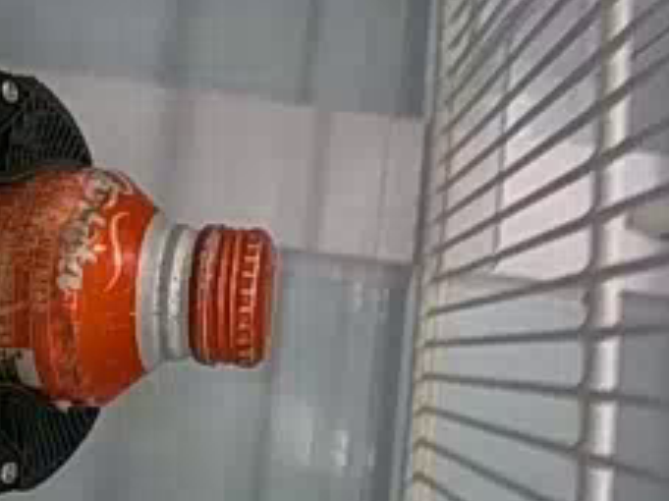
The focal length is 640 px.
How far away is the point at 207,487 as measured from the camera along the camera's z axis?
0.33m

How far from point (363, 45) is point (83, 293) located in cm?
29.0

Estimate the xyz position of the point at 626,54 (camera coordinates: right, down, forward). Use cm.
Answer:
(8.6, -5.8, 19.8)

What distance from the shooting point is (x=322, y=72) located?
37.9cm

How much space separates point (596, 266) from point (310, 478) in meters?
0.21

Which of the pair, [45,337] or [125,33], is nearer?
[45,337]

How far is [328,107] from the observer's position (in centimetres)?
37.6

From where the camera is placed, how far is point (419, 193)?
1.193ft

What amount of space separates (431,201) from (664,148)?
0.510 feet

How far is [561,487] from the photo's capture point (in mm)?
364

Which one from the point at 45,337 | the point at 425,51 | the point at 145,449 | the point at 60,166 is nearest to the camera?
the point at 45,337

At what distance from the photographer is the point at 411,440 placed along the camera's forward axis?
32.9cm

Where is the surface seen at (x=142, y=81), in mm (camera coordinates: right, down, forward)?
(-110, -97, 361)

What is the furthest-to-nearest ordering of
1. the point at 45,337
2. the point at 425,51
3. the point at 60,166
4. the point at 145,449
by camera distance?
the point at 425,51 → the point at 145,449 → the point at 60,166 → the point at 45,337

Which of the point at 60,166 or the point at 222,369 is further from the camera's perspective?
the point at 222,369

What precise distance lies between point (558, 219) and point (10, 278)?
11.91 inches

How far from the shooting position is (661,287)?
14.89 inches

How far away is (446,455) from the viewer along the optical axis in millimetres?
284

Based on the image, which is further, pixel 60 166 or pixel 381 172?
pixel 381 172

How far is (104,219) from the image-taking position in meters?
0.14

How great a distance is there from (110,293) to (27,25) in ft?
0.94

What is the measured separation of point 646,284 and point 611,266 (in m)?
0.22

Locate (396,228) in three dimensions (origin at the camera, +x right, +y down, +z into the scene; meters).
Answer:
(0.033, -0.012, 0.359)
